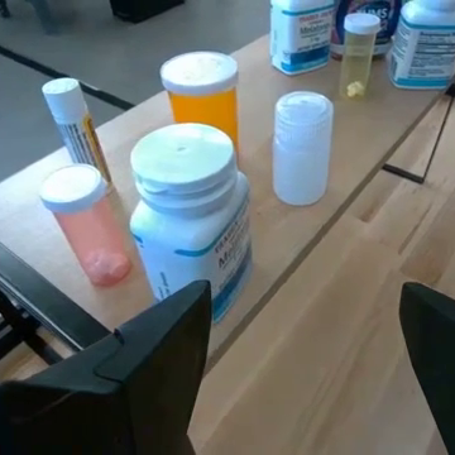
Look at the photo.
Measured against the claw, the big white bottle at x=191, y=216 lies left.
The gripper's vertical error to the thin tube, expressed in its own frame, is 3.8 cm up.
Moving straight along its axis, the tool tip reaches the level of the orange bottle at x=201, y=92 after 15.0 cm.
The horizontal offset in the image from the tool tip to the pink bottle at x=87, y=226 is 9.6 cm to the left.
The approach depth from the fingertips to the small all-white bottle at x=301, y=149 is about 13.3 cm.
The up/down offset of the big white bottle at x=191, y=216 from the tool axis, in the tool frame, is 0.8 cm up.
The sideways correction needed to align the end effector with the orange bottle at x=201, y=92 is 5.4 cm to the left.
